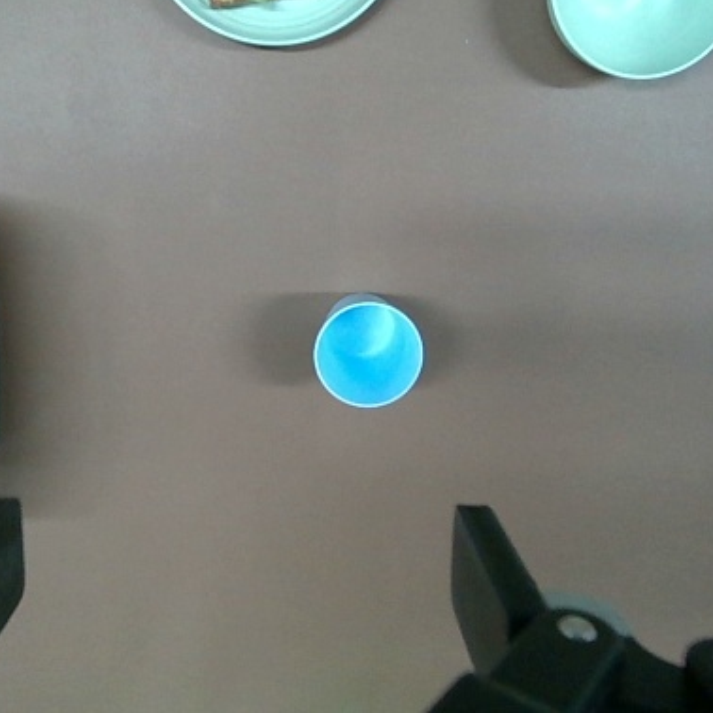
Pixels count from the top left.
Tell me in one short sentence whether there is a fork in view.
No, there is no fork in view.
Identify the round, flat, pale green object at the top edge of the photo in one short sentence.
It is a plate.
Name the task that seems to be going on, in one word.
Grasping
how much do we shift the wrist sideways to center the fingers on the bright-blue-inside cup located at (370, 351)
right 3.1 in
